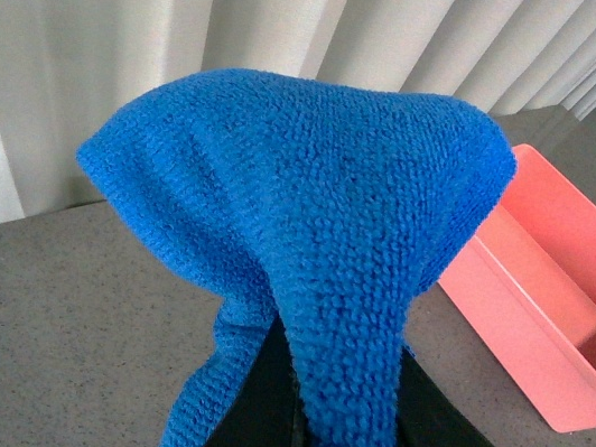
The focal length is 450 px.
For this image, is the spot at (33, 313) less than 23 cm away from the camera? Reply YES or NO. NO
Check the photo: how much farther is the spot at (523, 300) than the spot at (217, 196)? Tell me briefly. 40.3 cm more distance.
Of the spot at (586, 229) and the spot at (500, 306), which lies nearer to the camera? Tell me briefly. Closer: the spot at (500, 306)
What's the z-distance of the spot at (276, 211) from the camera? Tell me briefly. That's 8.1 cm.
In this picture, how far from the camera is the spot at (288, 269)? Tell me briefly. About 7.5 cm from the camera.
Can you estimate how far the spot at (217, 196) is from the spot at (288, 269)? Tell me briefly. About 2.9 cm apart.
